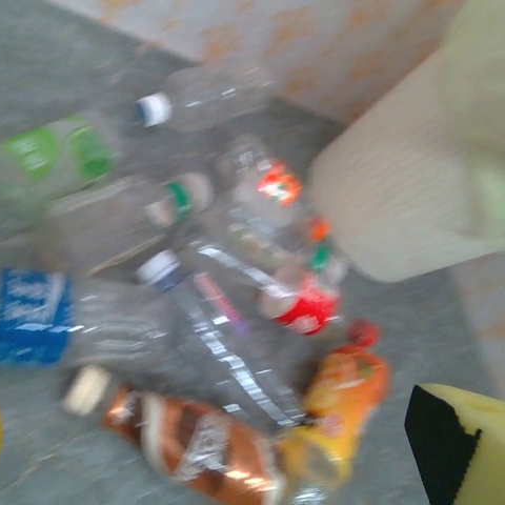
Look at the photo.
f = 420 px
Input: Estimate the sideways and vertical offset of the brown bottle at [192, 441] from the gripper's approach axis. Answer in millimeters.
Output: Left by 6 millimeters, then down by 164 millimeters.
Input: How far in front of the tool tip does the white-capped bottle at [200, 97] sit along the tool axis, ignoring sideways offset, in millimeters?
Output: Approximately 407 millimeters.
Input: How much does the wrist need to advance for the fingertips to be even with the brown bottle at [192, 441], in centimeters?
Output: About 12.6 centimeters.
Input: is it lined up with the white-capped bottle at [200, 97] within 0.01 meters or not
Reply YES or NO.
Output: NO
